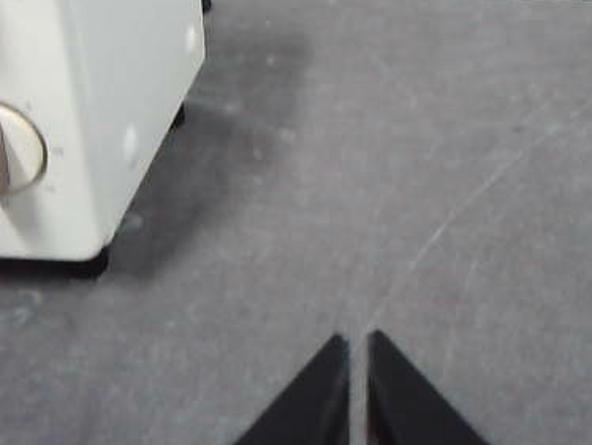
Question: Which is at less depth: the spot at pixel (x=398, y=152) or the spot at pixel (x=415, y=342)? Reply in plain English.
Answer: That's the spot at pixel (x=415, y=342).

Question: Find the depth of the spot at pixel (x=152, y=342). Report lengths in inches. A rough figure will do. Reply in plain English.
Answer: 12 inches.

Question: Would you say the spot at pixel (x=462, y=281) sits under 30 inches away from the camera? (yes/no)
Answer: yes

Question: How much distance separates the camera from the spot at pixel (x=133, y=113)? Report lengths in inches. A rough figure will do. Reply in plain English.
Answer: 13 inches from the camera.

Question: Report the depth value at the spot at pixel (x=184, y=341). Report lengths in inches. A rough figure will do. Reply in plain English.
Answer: 12 inches, roughly.

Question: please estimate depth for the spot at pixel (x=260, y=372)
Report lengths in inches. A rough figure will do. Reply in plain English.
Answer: Its depth is about 11 inches.

